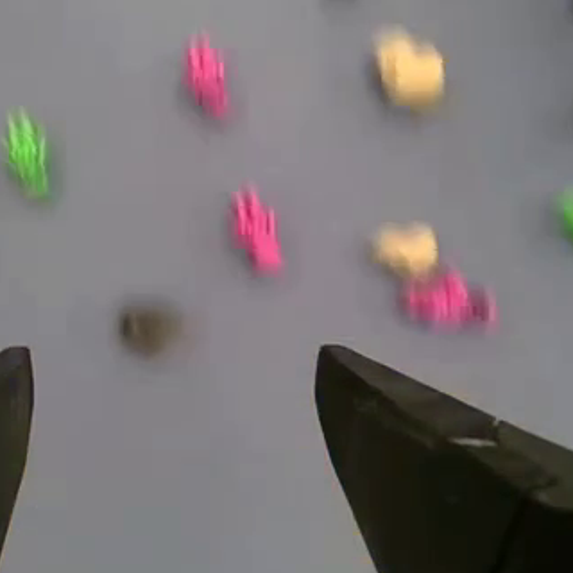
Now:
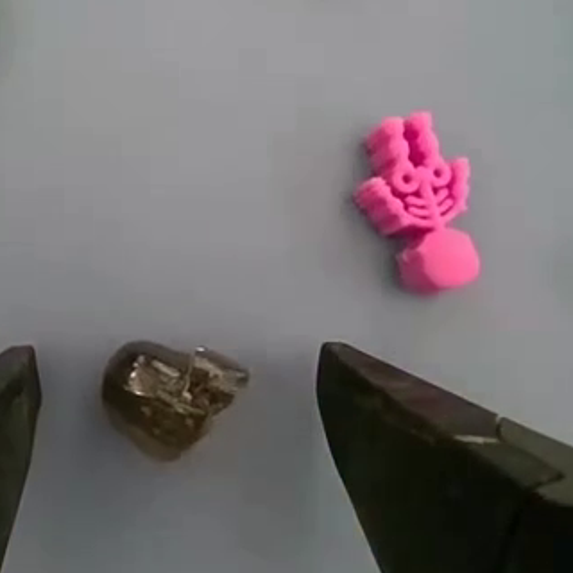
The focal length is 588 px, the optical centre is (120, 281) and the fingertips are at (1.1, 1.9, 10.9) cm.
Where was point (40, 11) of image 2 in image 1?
[80, 172]
